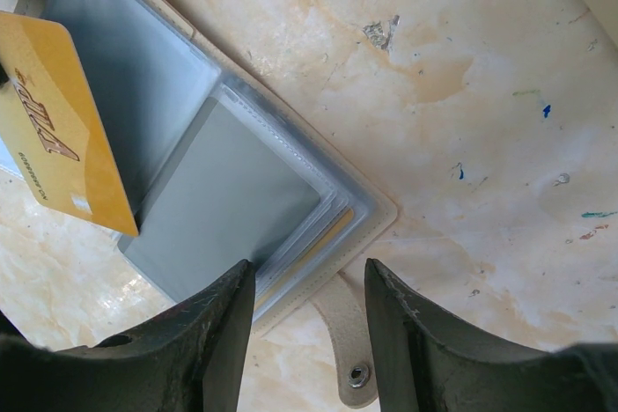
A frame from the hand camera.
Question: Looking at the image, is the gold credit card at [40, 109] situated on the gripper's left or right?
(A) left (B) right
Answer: A

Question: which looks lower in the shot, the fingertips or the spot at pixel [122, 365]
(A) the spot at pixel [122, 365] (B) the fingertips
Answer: A

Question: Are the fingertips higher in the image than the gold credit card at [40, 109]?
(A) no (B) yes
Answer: A

